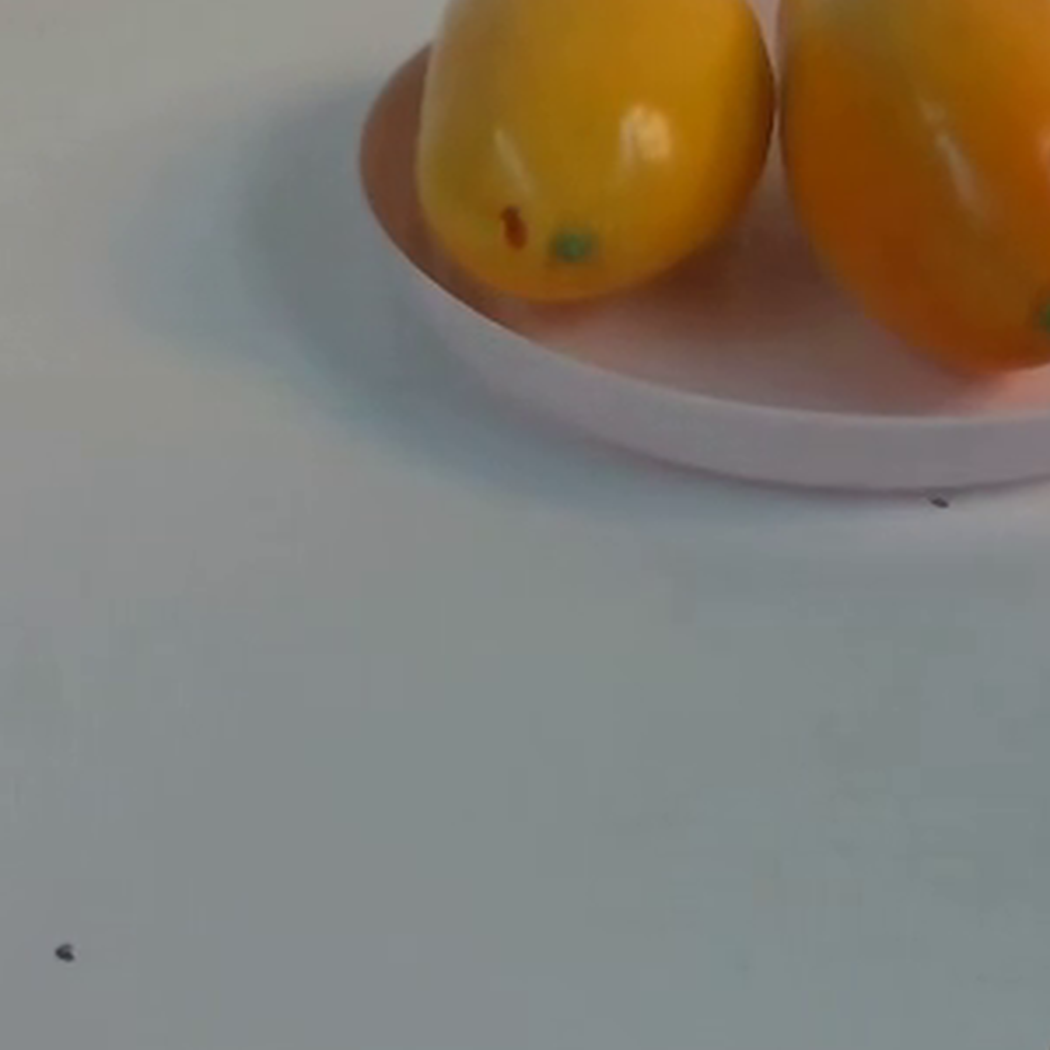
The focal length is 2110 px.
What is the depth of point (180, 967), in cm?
28.4
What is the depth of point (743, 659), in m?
0.33
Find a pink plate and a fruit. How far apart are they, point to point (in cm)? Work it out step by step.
Pink plate: pixel (733, 369), depth ≈ 38.4 cm
Fruit: pixel (600, 82), depth ≈ 35.6 cm
Offset in the image plane ≈ 5.1 cm
Depth offset = 38.4 − 35.6 = 2.8 cm
Distance = √(offset in the image plane² + depth offset²) = √(5.1² + 2.8²) = 5.8 cm
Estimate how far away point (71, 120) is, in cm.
46.4
